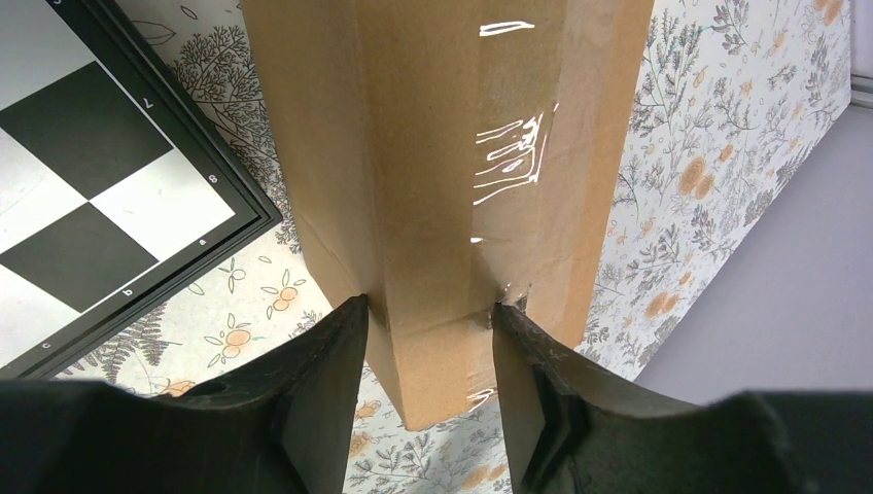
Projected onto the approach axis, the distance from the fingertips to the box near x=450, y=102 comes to 0.4 inches.
